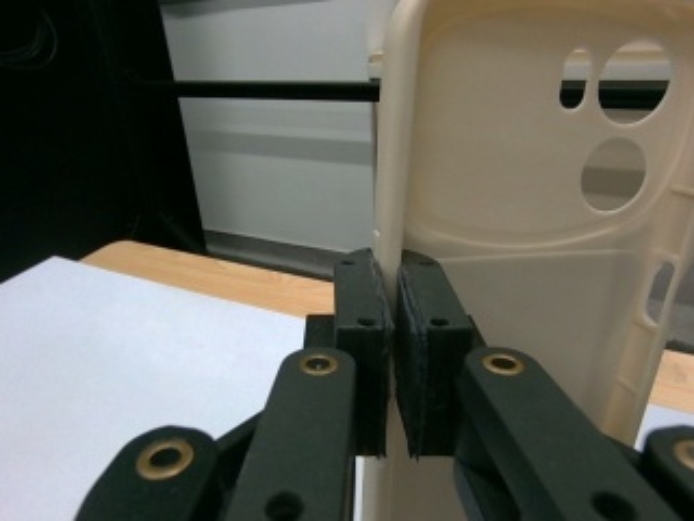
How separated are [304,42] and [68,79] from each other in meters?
0.682

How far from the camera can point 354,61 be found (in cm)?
132.9

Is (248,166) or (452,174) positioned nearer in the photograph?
(452,174)

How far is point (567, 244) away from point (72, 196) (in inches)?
61.61

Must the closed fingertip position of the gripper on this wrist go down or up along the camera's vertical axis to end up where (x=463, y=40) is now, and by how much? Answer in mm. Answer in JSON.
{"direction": "up", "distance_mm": 61}

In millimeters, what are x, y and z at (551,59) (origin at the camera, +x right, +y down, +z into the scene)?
(54, -53, 124)

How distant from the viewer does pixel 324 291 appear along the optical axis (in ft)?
1.755

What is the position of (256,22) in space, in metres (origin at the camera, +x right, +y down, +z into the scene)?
(-0.268, -0.706, 1.391)

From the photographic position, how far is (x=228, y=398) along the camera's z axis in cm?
37.6

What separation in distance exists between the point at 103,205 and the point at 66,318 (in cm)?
113.7

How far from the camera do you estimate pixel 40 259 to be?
1378mm

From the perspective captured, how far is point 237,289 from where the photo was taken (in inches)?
21.76

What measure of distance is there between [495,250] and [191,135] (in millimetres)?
1755

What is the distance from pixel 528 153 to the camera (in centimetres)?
13.6

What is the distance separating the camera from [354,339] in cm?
7.9

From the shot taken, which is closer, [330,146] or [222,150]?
[330,146]

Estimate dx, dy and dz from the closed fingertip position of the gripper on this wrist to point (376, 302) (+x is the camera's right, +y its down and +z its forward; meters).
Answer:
(-0.003, 0.002, -0.025)

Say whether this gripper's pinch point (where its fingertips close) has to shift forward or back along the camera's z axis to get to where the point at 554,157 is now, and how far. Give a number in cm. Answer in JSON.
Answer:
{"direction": "forward", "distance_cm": 2.5}

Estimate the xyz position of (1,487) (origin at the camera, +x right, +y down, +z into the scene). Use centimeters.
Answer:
(-23.4, 15.4, 31.6)

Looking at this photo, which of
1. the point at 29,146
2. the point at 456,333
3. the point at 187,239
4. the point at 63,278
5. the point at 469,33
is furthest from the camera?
the point at 187,239

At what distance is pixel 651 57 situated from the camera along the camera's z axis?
3.408 ft

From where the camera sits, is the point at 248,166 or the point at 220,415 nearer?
the point at 220,415

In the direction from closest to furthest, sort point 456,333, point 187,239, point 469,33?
point 456,333
point 469,33
point 187,239

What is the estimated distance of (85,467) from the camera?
325 mm

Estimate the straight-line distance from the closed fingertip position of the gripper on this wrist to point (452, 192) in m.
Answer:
0.041

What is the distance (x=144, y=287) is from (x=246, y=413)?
24.7 centimetres

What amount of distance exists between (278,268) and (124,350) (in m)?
1.366
